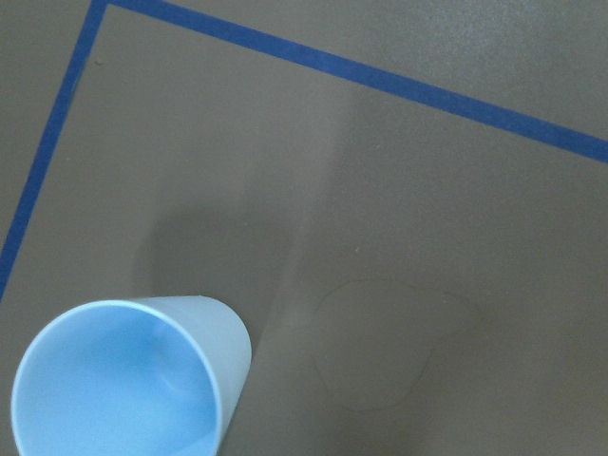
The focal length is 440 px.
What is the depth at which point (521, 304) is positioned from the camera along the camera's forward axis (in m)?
0.215

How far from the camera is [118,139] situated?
240 mm

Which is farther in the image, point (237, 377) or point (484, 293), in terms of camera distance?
point (484, 293)

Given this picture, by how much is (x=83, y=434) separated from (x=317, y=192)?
0.148 meters

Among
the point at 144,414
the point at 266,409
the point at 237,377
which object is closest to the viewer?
the point at 237,377

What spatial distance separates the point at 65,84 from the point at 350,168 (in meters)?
0.166

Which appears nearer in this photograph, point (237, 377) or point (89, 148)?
point (237, 377)

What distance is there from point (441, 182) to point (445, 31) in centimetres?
7.6

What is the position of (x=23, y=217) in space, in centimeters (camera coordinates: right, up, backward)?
(-15.9, 0.5, -24.7)

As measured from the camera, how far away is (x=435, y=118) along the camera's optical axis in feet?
0.720

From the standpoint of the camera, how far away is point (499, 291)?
21.6 cm

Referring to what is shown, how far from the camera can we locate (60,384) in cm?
17.1

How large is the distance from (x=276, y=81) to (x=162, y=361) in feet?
0.521

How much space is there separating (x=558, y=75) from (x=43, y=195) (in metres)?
0.278

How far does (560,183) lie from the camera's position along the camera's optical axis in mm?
213

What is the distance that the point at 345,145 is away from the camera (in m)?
0.225

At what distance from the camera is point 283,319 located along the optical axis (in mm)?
228

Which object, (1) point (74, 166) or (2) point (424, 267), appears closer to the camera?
(2) point (424, 267)

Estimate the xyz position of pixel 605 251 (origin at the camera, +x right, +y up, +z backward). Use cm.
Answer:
(14.5, -1.2, -21.0)

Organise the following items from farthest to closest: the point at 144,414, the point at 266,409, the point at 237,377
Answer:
the point at 266,409
the point at 144,414
the point at 237,377

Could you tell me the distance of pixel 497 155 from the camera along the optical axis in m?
0.216

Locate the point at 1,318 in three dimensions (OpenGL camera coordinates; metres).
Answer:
(-0.173, -0.053, -0.249)

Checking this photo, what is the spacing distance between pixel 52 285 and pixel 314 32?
0.199 m
